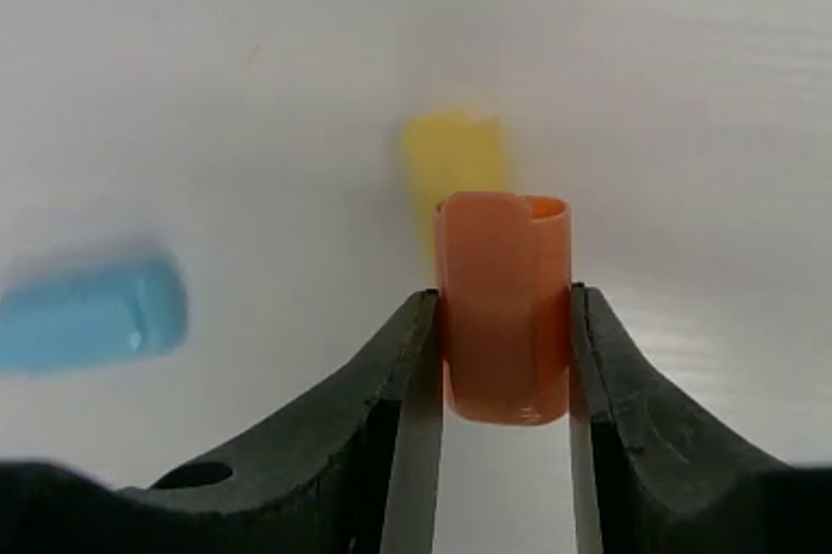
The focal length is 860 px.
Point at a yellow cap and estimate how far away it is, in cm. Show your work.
Location: (450, 153)
Endpoints: (408, 185), (508, 158)
Span in the image = sqrt((508 - 408)^2 + (185 - 158)^2) = 104 px
True span: about 2.3 cm
Depth = focal length * true span / span in the image = 860 * 2.3 / 104 = 19.0 cm
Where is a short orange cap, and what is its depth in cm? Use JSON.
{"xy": [505, 322], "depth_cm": 13.4}
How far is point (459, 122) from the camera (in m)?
0.187
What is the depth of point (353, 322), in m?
0.214
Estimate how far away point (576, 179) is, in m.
0.202
